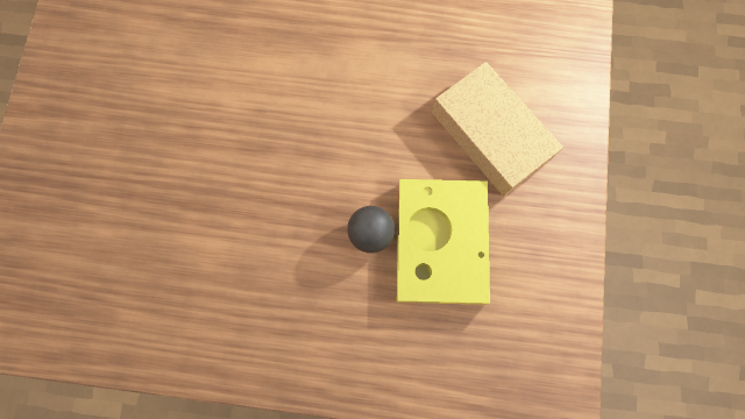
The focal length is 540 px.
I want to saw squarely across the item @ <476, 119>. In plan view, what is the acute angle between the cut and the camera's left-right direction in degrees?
36°

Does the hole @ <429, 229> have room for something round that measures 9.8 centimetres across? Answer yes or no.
no

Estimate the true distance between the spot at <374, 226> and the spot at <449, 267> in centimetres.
10.3 centimetres

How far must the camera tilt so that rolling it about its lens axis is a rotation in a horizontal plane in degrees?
13°

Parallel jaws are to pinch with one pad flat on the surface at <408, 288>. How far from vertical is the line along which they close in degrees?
0°

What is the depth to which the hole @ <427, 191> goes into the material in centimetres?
0.4 centimetres

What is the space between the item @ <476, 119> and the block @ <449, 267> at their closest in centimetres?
1.2 centimetres

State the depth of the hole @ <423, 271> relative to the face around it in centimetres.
2.4 centimetres

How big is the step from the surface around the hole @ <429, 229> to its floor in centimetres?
1.6 centimetres

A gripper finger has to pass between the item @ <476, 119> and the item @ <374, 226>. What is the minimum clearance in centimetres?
13.2 centimetres

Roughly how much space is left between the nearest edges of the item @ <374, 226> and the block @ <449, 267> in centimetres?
0.5 centimetres

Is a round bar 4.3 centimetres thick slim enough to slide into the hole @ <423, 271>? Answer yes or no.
no

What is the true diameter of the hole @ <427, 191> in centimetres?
1.1 centimetres

